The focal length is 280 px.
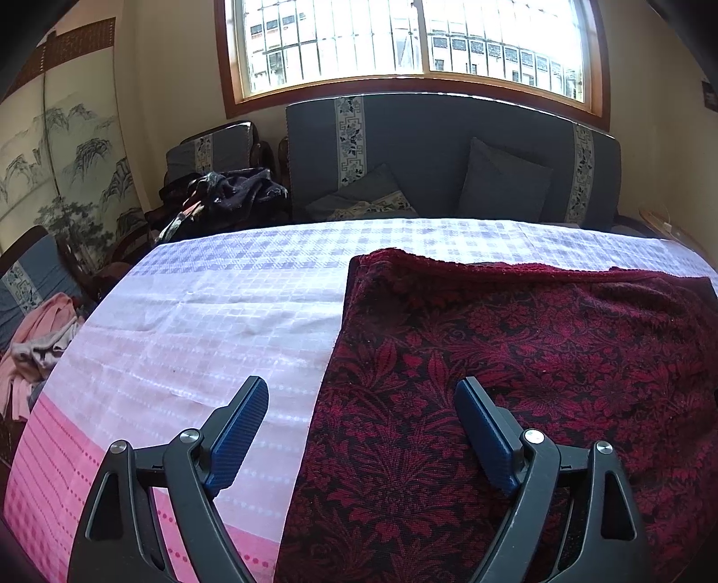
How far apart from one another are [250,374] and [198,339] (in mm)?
76

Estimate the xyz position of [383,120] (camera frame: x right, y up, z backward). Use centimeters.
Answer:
(8.8, 71.9, -90.9)

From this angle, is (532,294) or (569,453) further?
(532,294)

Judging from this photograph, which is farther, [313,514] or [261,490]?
[261,490]

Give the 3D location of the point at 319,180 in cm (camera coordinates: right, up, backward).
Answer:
(-17.3, 52.1, -106.8)

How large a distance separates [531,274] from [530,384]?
7.9cm

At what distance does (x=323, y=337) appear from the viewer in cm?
21.4

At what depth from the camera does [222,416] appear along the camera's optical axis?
79mm

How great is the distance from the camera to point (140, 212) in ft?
4.039

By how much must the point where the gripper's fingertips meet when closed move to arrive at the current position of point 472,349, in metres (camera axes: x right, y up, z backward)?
(0.057, 0.012, -0.001)

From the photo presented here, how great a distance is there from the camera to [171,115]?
1006 mm

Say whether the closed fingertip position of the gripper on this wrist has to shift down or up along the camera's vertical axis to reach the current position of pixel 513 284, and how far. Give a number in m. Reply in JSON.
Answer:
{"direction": "up", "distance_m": 0.047}

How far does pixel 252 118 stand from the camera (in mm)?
1061

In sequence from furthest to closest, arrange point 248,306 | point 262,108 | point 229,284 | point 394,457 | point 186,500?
point 262,108 → point 229,284 → point 248,306 → point 394,457 → point 186,500

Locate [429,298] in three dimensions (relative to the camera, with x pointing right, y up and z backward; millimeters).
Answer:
(39, 4, -157)

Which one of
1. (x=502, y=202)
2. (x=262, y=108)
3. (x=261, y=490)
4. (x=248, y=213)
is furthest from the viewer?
(x=262, y=108)

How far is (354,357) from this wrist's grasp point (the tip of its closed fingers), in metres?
0.010

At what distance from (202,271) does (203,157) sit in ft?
3.709

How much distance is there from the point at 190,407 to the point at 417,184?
1.067 meters

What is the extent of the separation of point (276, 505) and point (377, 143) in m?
1.129

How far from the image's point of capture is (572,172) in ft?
2.678

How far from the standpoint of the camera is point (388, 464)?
0.096 metres

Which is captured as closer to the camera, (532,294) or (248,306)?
(532,294)

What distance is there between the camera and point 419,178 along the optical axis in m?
0.995

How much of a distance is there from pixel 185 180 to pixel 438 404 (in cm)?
135.9

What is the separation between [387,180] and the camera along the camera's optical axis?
1.013m

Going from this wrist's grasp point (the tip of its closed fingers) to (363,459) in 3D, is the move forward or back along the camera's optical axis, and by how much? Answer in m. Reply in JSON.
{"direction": "back", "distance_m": 0.032}
